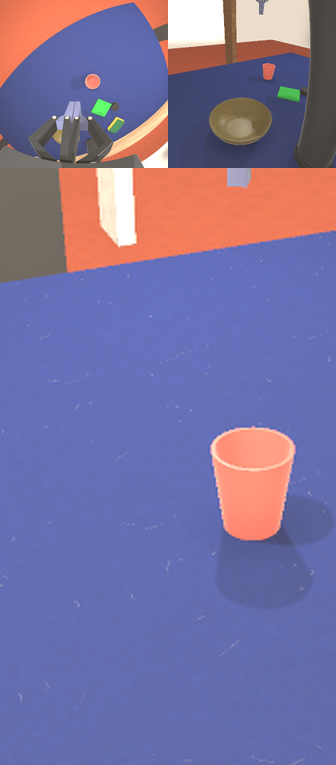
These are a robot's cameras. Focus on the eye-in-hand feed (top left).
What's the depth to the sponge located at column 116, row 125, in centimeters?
49.2
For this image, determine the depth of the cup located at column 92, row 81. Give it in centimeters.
46.1
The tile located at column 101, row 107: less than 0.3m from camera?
no
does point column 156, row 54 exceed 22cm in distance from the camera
yes
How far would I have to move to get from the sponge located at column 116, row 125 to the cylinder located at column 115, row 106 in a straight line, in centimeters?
13.7
